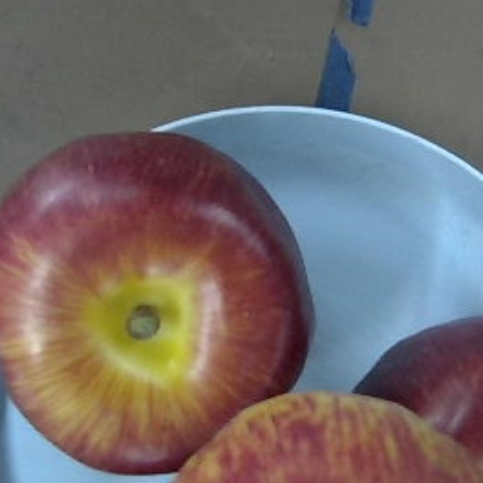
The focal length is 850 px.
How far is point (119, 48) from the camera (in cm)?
24.0
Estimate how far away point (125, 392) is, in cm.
17.3
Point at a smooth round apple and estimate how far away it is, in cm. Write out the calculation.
Pixel: (149, 310)
Endpoints: (7, 385), (271, 199)
Span in the image = √((271 − 7)² + (385 − 199)²) = 323 px
Physical span ≈ 6.9 cm
Distance from the camera = focal length × physical span / span in the image = 850 × 6.9 / 323 = 18.2 cm
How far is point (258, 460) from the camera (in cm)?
12.4
